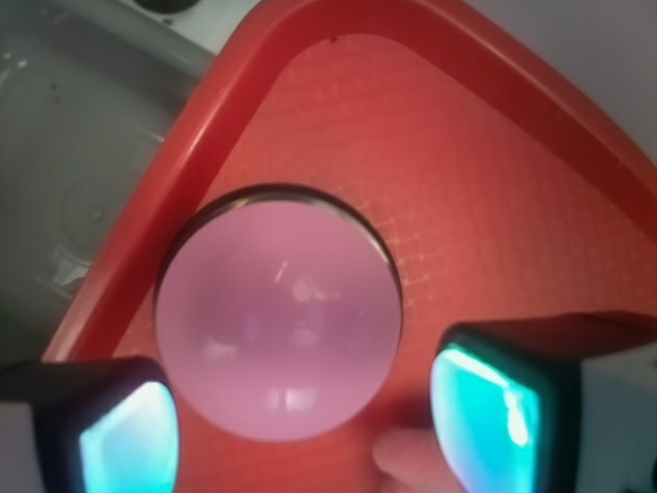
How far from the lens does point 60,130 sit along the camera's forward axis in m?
0.173

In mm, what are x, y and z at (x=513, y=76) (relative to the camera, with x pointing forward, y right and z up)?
(123, 66, 60)

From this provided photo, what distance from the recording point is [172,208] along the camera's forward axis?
0.365ft

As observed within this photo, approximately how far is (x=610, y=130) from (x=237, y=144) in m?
0.141

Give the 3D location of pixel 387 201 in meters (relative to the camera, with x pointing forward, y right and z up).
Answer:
(0.130, 0.022, 0.017)

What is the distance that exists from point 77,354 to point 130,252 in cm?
3.8

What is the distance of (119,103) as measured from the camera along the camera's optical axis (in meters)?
0.171

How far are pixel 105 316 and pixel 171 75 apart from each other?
92 millimetres

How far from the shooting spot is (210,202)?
0.110 m

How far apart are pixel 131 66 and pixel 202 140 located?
2.49 inches

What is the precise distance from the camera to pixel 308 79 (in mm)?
126

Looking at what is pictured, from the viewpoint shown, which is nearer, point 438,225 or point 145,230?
point 145,230

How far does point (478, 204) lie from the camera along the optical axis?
135mm

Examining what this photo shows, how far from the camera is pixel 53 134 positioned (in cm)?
17.2

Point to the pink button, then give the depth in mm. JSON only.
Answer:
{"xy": [277, 334], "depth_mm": 96}

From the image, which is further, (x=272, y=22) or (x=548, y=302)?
(x=548, y=302)

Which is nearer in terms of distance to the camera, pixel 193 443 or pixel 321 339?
pixel 321 339

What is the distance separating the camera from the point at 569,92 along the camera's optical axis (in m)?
0.124
